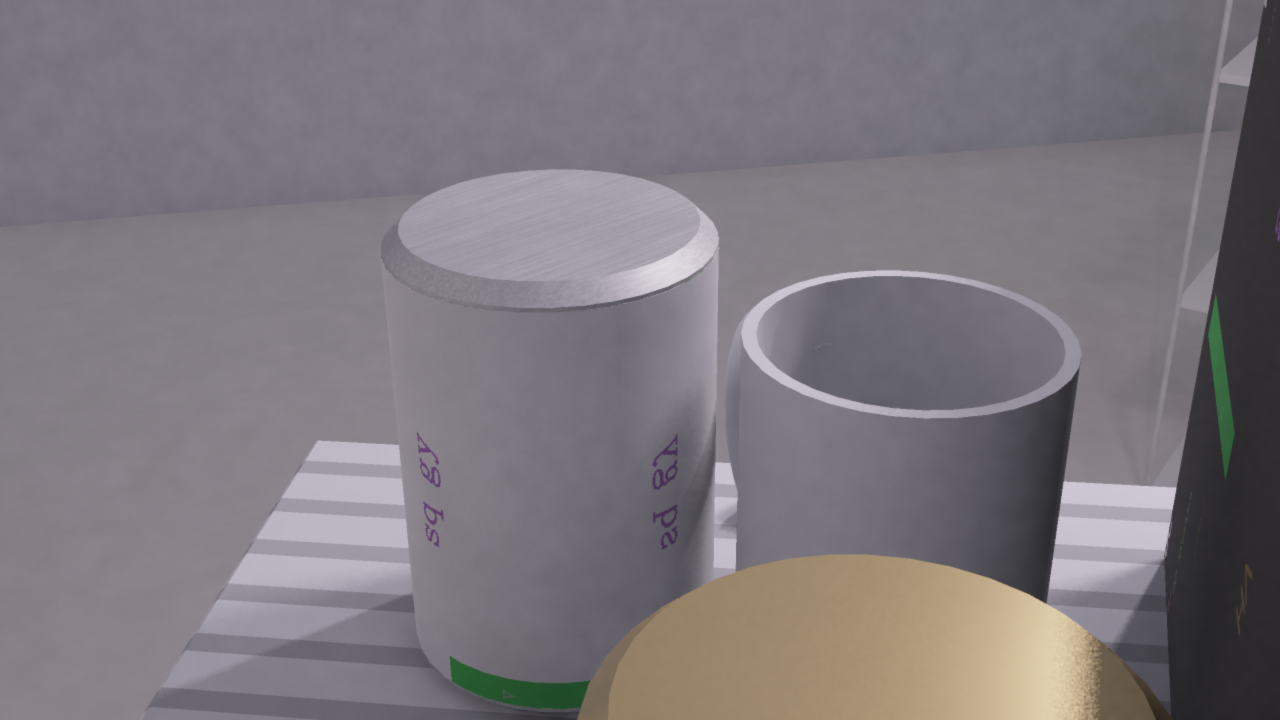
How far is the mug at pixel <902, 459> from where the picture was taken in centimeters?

Roughly 27.3cm.

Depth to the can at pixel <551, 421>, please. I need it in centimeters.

Roughly 30.5cm.

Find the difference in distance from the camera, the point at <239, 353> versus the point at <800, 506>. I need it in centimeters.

Roughly 228.5cm.

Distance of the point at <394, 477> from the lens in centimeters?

Roughly 44.0cm.

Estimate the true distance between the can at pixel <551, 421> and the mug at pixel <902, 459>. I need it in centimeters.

Roughly 7.4cm.

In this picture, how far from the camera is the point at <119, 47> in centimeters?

Roughly 300.1cm.

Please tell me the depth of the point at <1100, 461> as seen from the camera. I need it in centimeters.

Roughly 222.3cm.

